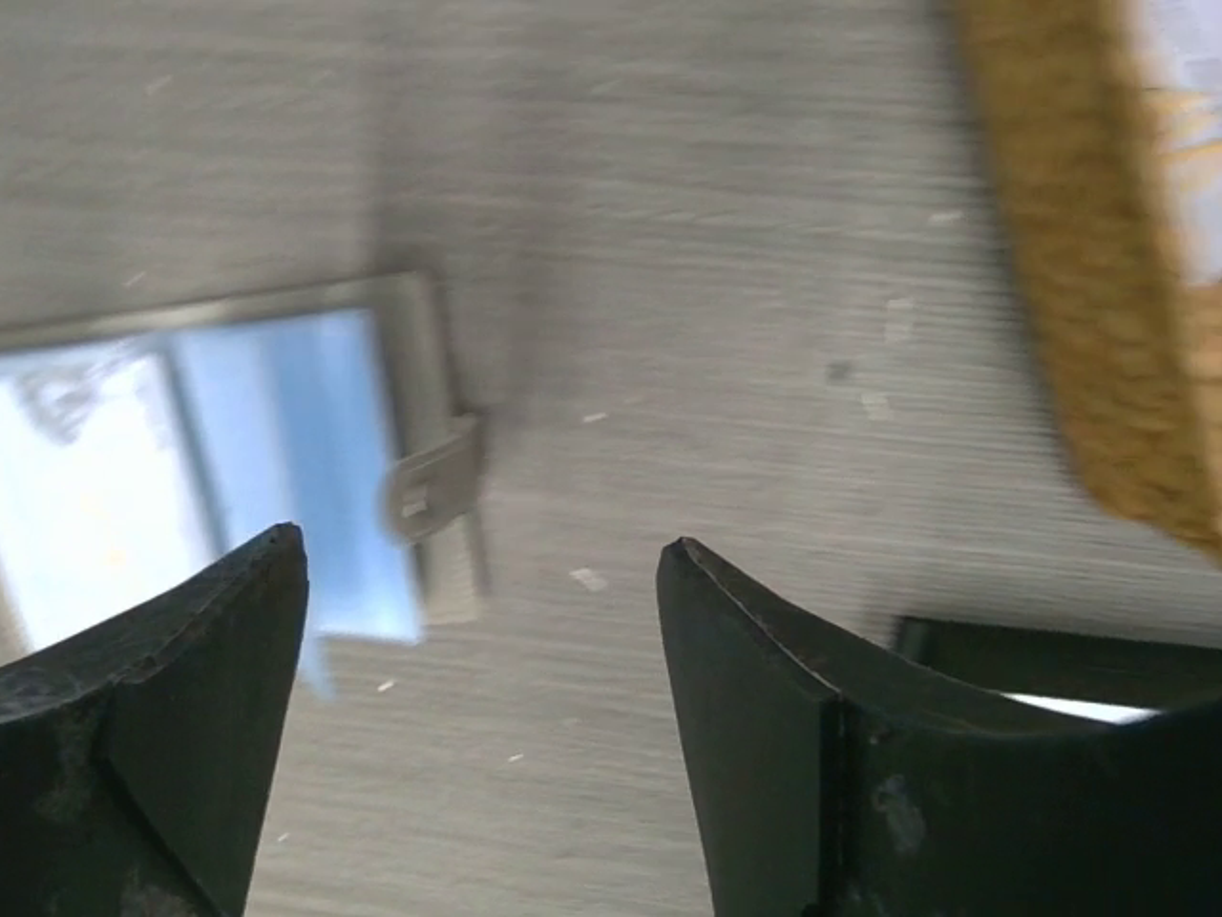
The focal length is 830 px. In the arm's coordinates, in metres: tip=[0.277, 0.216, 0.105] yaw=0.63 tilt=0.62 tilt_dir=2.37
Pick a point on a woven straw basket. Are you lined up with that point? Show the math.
Woven straw basket: pixel (1169, 354)
Spot straight below the gripper: (527, 431)
Error right in the picture ≈ 0.134 m
Error up in the picture ≈ 0.033 m
Picture right, in the arm's axes = (cos(yaw), sin(yaw)) = (cos(0.63), sin(0.63)) = (0.808, 0.589)
Picture up, in the arm's axes = (-sin(yaw), cos(yaw)) = (-0.589, 0.808)
Move = error right × picture right + error up × picture up = 0.134 × (0.808, 0.589) + 0.033 × (-0.589, 0.808) = (0.089, 0.106) m
Goal = tip + move = (0.277, 0.216) + (0.089, 0.106) = (0.366, 0.322) m
Distance to move = √(0.089² + 0.106²) = 0.138 m
Lined up (within 0.02 m)? 0.138 ≥ 0.02, so no
